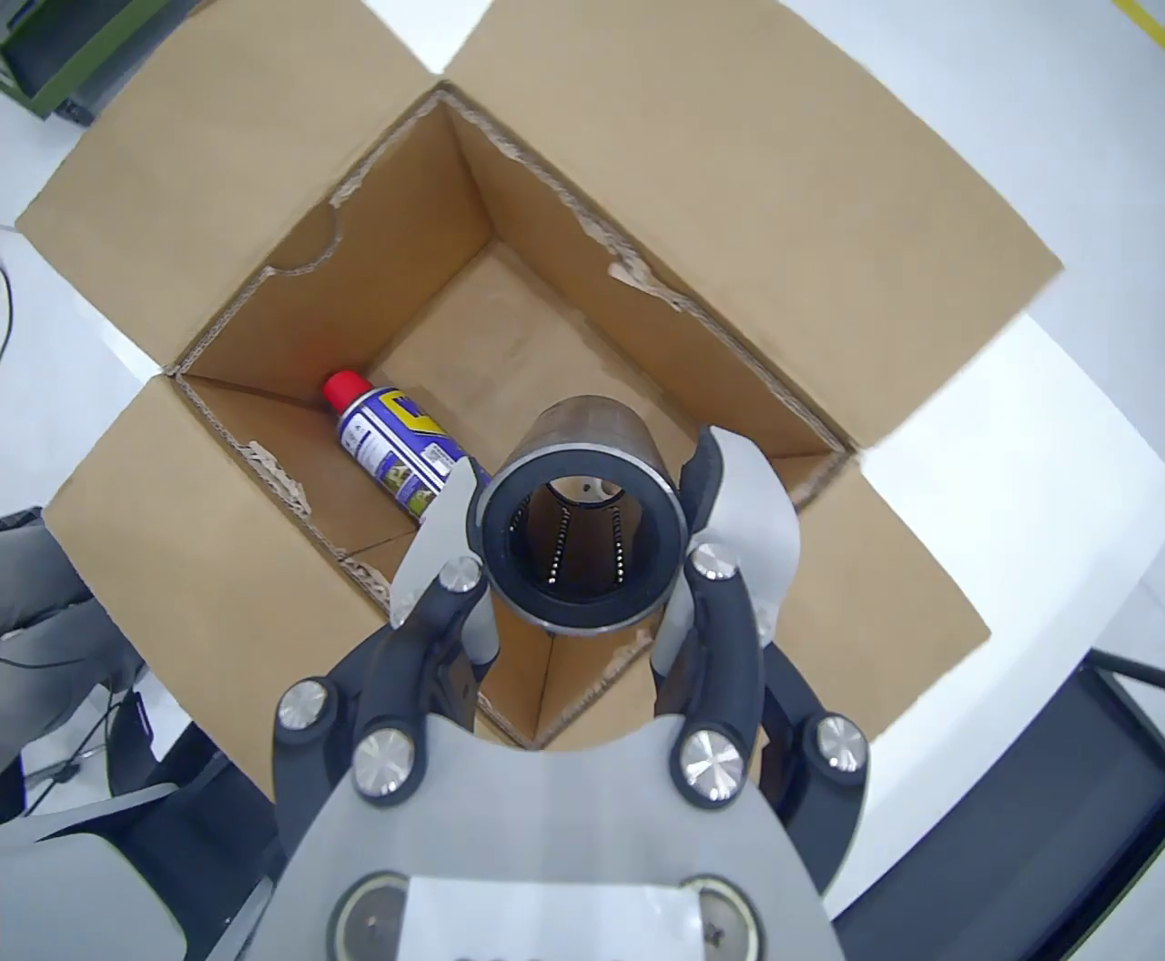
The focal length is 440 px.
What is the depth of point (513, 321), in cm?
38.1
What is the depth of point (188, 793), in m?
0.564
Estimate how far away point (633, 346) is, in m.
0.344
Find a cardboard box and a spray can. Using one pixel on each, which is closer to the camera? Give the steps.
Cardboard box: pixel (677, 208), depth ≈ 21.1 cm
Spray can: pixel (386, 431), depth ≈ 32.2 cm
Compare the depths: 21.1 < 32.2
Closer: cardboard box
